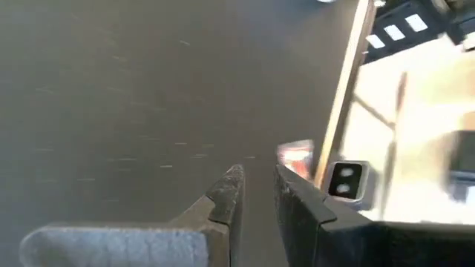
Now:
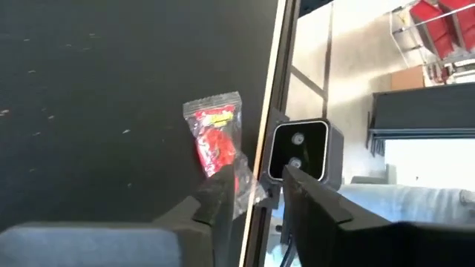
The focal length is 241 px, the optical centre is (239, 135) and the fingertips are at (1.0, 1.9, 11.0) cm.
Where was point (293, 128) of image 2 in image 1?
[344, 166]
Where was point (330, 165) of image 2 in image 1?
[365, 191]
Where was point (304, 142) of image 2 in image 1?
[353, 175]
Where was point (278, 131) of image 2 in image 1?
[334, 166]
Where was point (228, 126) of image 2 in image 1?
[304, 160]
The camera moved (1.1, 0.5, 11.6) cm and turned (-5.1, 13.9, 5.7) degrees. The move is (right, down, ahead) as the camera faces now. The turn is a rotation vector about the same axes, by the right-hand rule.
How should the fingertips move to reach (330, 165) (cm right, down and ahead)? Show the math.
In image 1: (365, 191)
Lens distortion: small
Without the rotation = (365, 191) rotated by (5.1, -13.9, -5.7) degrees = (300, 156)
Parallax in x = 300 − 330 = -30 px
Pixels from centre = 300 − 239 = 61 px
Depth = (focal length × move right − pixels from centre × move ahead) ÷ parallax = (241 × 1.1 − 61 × 11.6) ÷ (-30) = (265.1 − 707.6) ÷ (-30) = -442.5 ÷ (-30) = 14.8 cm
Right of the camera = (x − centre x) × depth ÷ focal length = (330 − 239) × 14.8 ÷ 241 = 5.6 cm
Down from the camera = (y − centre y) × depth ÷ focal length = (165 − 135) × 14.8 ÷ 241 = 1.8 cm
Offset = (right, down, depth) − fingertips = (5.6, 1.8, 14.8) − (1.0, 1.9, 11.0) = (4.6, -0.1, 3.8) cm
Between the fingers? no
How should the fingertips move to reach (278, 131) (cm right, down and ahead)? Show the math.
In image 1: (334, 166)
Lens distortion: small
Without the rotation = (334, 166) rotated by (5.1, -13.9, -5.7) degrees = (272, 137)
Parallax in x = 272 − 278 = -6 px, too small to triangulate
Depth ≈ 18.1 cm
Right of the camera = (x − centre x) × depth ÷ focal length = (278 − 239) × 18.1 ÷ 241 = 2.9 cm
Down from the camera = (y − centre y) × depth ÷ focal length = (131 − 135) × 18.1 ÷ 241 = -0.3 cm
Offset = (right, down, depth) − fingertips = (2.9, -0.3, 18.1) − (1.0, 1.9, 11.0) = (1.9, -2.2, 7.1) cm
Between the fingers? no
